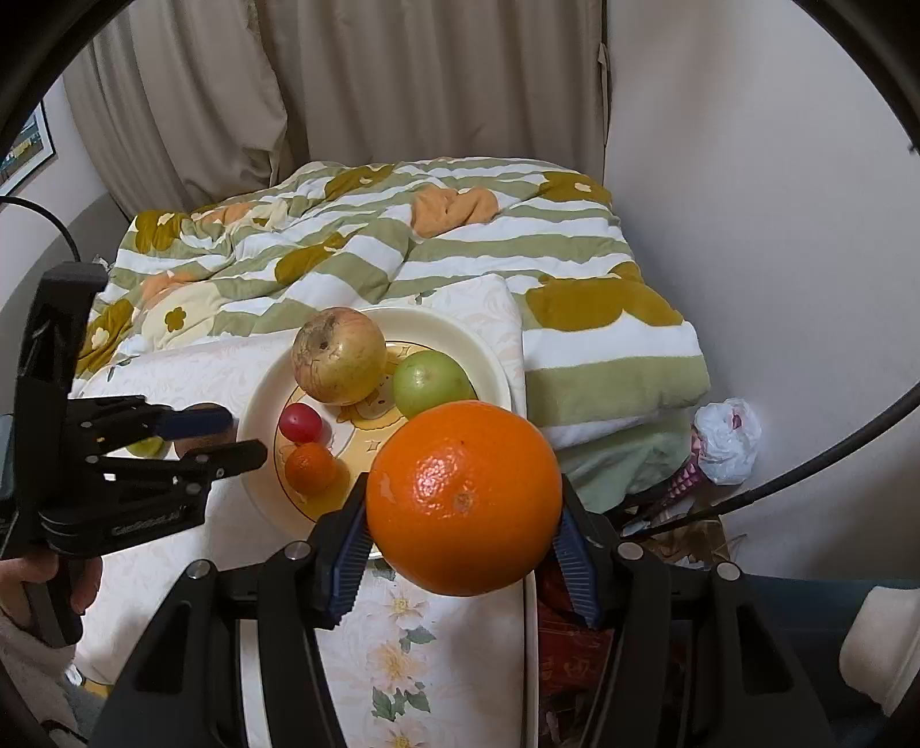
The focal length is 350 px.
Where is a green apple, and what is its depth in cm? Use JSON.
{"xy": [426, 377], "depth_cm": 22.1}
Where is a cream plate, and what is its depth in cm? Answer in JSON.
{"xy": [356, 430], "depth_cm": 25.4}
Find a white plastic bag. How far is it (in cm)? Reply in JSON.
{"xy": [726, 427], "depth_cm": 50.2}
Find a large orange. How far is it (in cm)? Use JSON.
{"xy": [464, 487], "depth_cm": 8.3}
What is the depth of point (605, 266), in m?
0.60
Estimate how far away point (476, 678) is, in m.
0.15
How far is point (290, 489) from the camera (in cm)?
22.8
